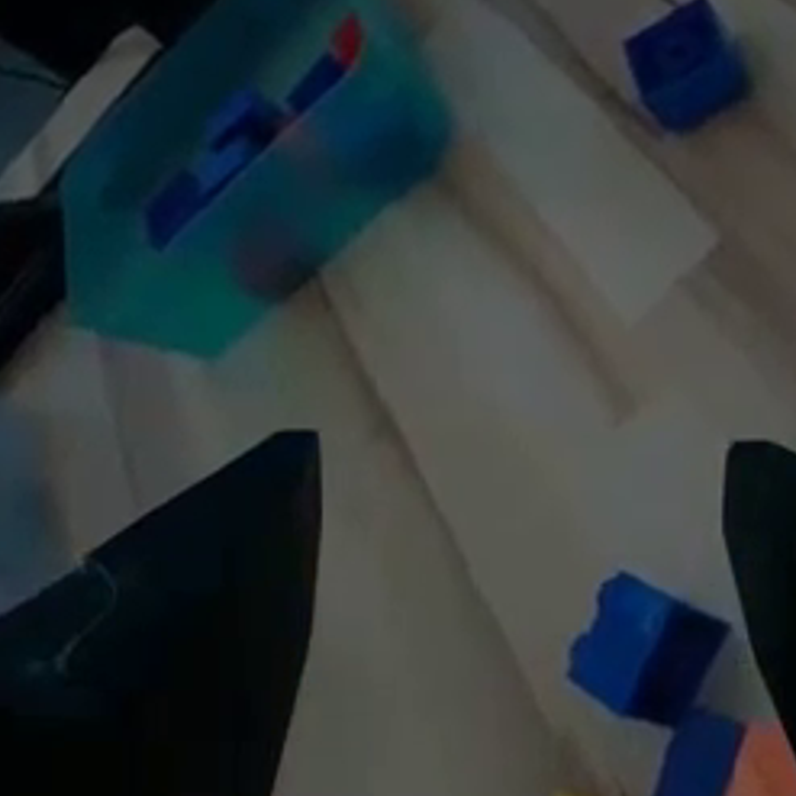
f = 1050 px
Which way does the small blue block @ x=688, y=62 need to move, left or right, to be horizontally centred in the photo?

left

Is the width of the small blue block @ x=688, y=62 under 4.5 cm?

yes

